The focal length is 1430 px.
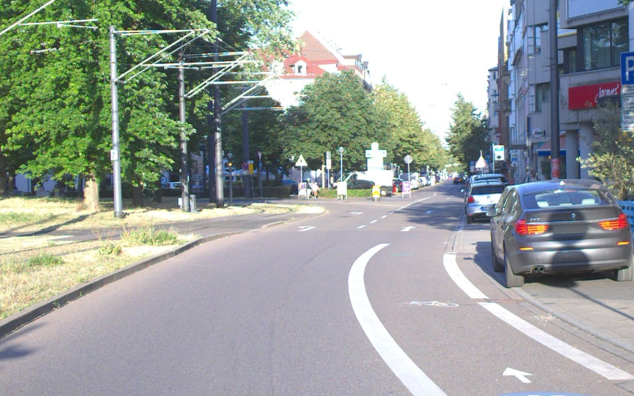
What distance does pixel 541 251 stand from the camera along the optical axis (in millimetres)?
20662

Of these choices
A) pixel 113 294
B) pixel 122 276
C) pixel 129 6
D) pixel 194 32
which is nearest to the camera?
pixel 113 294

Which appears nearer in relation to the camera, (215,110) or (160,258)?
(160,258)

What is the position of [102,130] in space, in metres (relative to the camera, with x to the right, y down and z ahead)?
(-8.35, -2.62, 56.02)

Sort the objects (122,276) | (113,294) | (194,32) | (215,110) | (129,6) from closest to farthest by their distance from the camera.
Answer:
(113,294), (122,276), (129,6), (194,32), (215,110)

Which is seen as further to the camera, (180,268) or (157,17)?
(157,17)

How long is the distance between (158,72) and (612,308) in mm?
40939

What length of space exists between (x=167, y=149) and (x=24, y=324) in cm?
4223

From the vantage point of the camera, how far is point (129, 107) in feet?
174

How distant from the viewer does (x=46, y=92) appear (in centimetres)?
5711

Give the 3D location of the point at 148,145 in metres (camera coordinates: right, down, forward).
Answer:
(-6.67, -2.10, 56.86)

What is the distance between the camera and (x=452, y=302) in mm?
18848

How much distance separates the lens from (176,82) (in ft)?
194

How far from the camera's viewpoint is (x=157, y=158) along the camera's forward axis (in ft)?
191

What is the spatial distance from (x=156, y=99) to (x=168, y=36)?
3719 millimetres

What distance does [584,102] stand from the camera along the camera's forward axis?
192 ft

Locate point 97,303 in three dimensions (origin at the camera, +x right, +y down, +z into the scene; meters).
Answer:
(-2.74, 1.31, 17.89)

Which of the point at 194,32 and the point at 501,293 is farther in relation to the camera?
the point at 194,32

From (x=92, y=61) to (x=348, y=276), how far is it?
34.3m

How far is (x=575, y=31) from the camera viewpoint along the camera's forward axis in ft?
225

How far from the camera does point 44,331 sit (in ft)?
48.3

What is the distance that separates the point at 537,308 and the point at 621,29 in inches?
1700

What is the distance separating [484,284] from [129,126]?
108 feet
